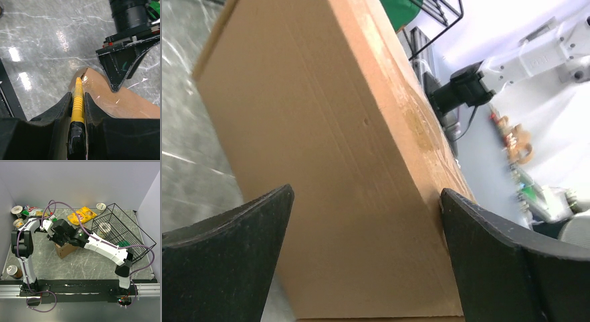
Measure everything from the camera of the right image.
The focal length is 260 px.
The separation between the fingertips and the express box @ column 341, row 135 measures 0.038 m.
